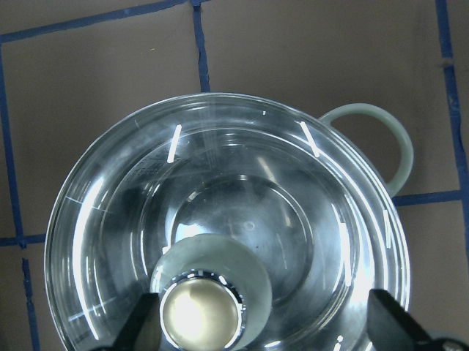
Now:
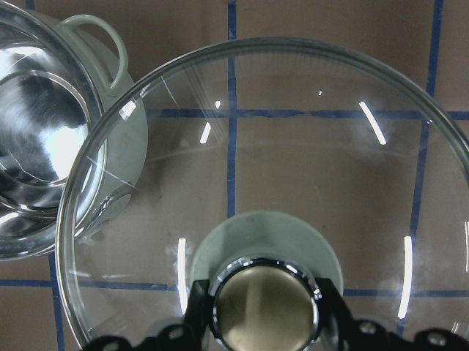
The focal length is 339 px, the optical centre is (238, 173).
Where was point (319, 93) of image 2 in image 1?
out of view
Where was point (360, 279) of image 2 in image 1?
out of view
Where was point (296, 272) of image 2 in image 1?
moved
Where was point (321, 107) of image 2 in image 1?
out of view
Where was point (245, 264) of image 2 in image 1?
moved
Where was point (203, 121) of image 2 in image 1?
[431, 209]
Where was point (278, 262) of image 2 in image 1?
moved
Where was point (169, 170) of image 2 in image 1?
hidden
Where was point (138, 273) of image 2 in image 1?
out of view
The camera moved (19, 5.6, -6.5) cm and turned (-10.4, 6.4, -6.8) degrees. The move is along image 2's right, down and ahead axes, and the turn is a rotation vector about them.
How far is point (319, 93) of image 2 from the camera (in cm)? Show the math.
Match in image 1: out of view, so can't triangulate
Depth by eye: about 39.3 cm
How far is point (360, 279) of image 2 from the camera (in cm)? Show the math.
Match in image 1: out of view, so can't triangulate
Depth by eye: about 44.5 cm
